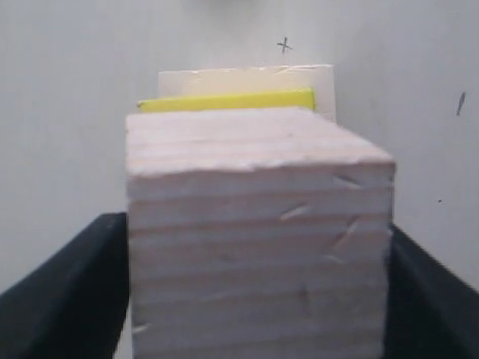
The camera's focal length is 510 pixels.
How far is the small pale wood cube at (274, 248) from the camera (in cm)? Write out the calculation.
Real size ≈ 4.9 cm
Edges: (130, 248), (387, 248)
Size in pixels = 387 - 130 = 257 px
Depth = focal length · real size / size in pixels = 510 · 4.9 / 257 = 9.7 cm
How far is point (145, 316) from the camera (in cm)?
9.1
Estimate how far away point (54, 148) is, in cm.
32.9
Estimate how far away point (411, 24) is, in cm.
29.3
